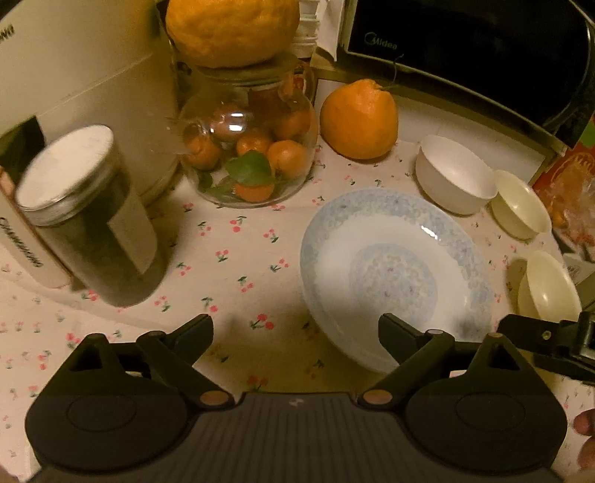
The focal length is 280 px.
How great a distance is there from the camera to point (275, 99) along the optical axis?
0.610 feet

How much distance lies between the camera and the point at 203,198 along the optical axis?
23.0 cm

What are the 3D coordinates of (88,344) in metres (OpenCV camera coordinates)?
(-0.073, 0.033, 0.072)

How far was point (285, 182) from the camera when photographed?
22.7cm

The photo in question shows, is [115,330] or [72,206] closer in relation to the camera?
[72,206]

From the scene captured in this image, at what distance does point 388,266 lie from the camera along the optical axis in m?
0.205

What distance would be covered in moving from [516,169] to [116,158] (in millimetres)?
545

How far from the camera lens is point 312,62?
0.293 metres

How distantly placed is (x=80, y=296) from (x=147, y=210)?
0.319 ft

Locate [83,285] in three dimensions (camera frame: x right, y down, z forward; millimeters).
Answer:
(-171, 29, 169)

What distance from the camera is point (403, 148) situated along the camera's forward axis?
0.322 metres

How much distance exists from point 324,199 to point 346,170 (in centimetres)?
5.4

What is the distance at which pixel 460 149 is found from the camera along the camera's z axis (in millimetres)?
272

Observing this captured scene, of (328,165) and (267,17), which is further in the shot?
(328,165)

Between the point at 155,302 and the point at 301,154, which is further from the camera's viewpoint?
the point at 301,154

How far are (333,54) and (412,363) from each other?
32.9 centimetres

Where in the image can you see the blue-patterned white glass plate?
[394,275]

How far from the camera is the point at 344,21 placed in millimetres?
211
